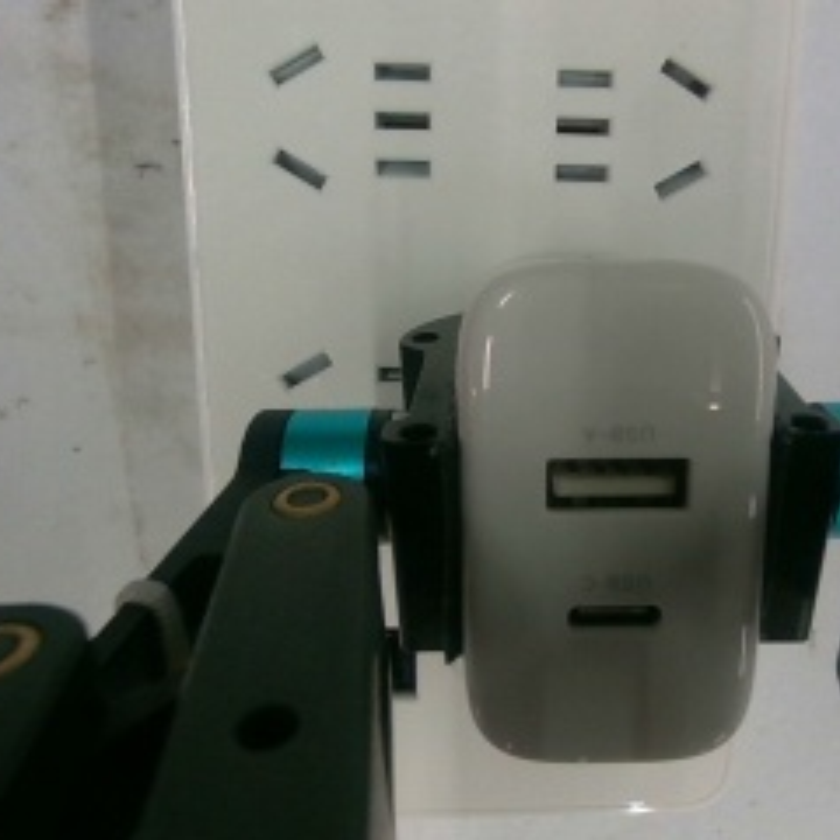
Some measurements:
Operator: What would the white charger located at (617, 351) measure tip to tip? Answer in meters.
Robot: about 0.057 meters
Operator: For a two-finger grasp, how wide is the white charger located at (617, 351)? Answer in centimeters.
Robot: about 3.3 centimeters
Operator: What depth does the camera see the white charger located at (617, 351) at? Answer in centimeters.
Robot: about 7.9 centimeters
